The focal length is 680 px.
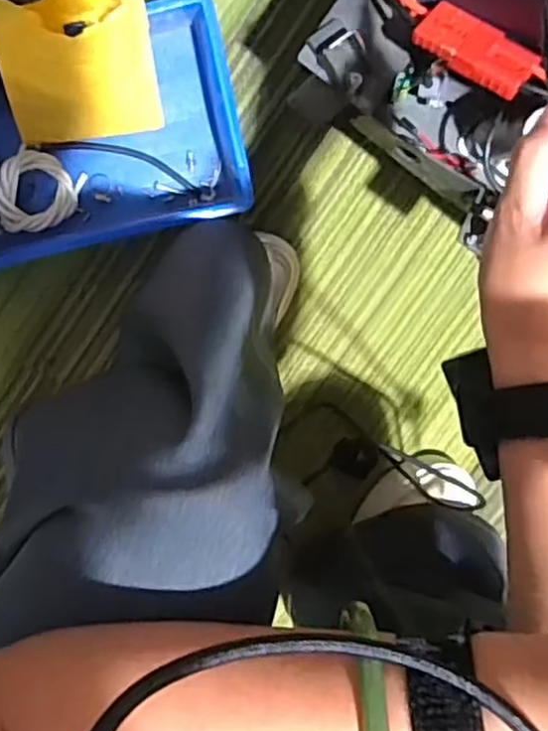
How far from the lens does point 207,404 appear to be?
303 mm

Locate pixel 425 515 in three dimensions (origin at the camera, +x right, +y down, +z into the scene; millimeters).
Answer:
(160, 158, 782)

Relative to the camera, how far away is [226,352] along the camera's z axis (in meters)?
0.374

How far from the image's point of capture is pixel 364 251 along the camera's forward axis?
0.744 metres

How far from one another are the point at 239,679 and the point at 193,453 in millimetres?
81

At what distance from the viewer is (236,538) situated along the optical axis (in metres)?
0.272

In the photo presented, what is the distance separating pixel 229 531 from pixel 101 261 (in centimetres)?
48.8

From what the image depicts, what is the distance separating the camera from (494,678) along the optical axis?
8.98 inches

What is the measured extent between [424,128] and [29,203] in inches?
15.31

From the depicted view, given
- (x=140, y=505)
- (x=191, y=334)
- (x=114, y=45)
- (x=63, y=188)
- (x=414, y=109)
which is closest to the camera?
(x=140, y=505)

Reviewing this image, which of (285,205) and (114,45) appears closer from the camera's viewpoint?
(114,45)

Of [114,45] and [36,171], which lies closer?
[114,45]

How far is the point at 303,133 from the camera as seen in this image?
68.8 cm

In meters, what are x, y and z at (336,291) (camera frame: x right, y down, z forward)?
(0.065, -0.084, 0.749)

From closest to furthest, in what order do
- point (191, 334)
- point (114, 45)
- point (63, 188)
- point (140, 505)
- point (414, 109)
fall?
point (140, 505) < point (191, 334) < point (114, 45) < point (414, 109) < point (63, 188)

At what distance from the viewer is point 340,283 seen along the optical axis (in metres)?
0.748

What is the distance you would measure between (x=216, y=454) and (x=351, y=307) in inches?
19.63

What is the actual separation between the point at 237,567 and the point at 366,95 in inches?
15.62

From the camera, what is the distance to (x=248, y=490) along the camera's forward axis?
28.3 cm

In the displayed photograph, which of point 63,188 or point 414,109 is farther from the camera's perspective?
point 63,188

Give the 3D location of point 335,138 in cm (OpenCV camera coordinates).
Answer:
(6.2, -24.0, 69.9)

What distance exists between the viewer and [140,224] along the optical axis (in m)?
0.628
